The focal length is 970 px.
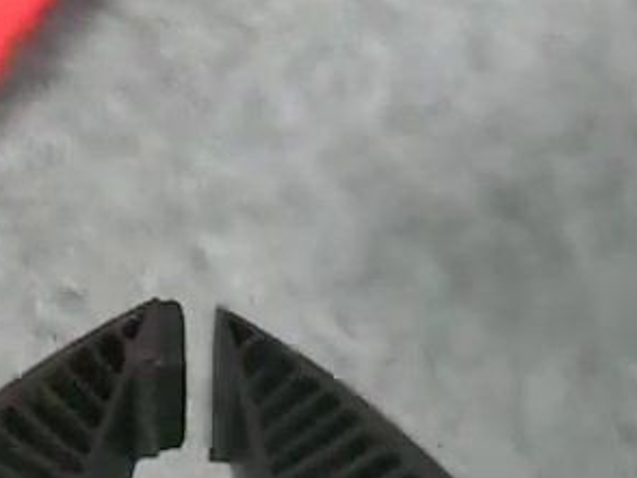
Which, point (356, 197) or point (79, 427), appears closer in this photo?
point (79, 427)

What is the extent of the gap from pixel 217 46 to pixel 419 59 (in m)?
0.042

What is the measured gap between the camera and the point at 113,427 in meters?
0.111

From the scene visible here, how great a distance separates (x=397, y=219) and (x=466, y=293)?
0.023 m

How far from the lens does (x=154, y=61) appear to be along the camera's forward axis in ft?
0.625

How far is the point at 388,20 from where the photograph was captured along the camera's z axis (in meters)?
0.199

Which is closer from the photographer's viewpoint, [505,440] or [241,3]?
[241,3]

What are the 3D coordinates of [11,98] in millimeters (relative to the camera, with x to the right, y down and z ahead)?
(-60, -27, 186)

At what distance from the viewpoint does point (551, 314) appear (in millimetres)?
220

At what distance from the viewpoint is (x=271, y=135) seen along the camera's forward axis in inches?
7.83

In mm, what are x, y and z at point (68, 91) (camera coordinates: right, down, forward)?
(-49, -29, 188)

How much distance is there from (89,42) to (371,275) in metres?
0.076

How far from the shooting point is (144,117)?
0.631 ft

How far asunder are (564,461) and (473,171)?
70 millimetres

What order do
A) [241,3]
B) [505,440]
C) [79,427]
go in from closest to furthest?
[79,427]
[241,3]
[505,440]

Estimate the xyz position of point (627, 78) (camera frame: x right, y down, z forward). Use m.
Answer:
(0.066, -0.034, 0.212)

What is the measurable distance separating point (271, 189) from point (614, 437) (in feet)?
0.321

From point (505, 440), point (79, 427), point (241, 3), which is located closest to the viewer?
point (79, 427)

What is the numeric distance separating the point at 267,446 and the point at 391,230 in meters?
0.106

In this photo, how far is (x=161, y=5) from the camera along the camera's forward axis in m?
0.189

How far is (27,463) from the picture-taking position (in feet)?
0.325

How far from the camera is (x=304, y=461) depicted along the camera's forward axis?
0.340 feet
